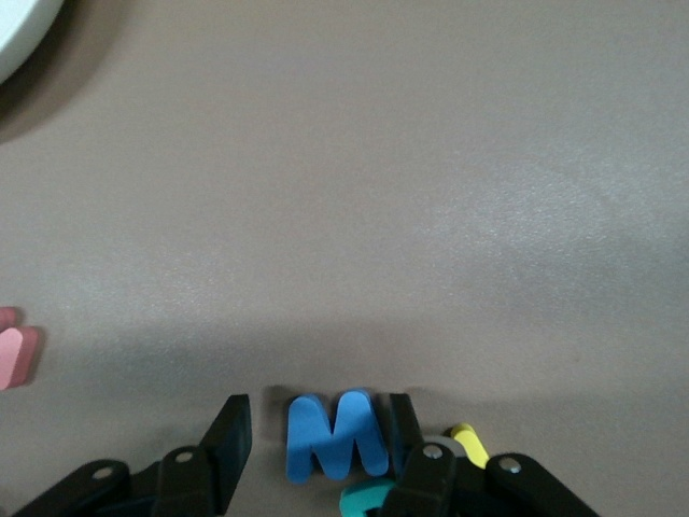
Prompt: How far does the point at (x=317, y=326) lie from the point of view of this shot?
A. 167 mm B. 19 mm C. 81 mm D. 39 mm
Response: A. 167 mm

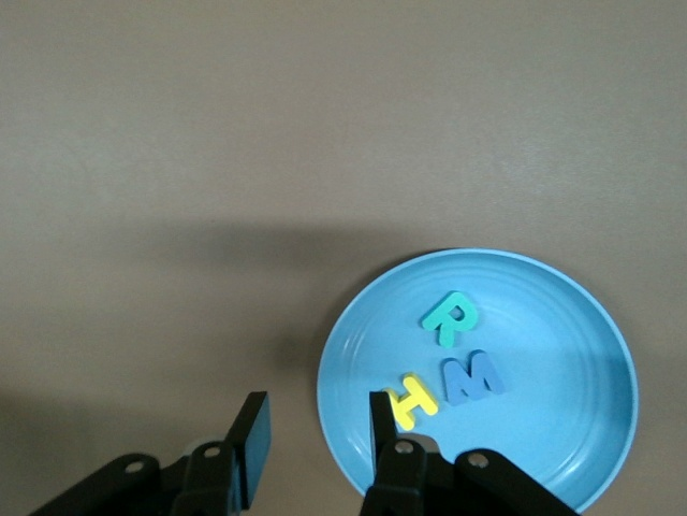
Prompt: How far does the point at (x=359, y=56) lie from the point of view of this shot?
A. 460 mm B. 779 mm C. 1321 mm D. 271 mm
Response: D. 271 mm

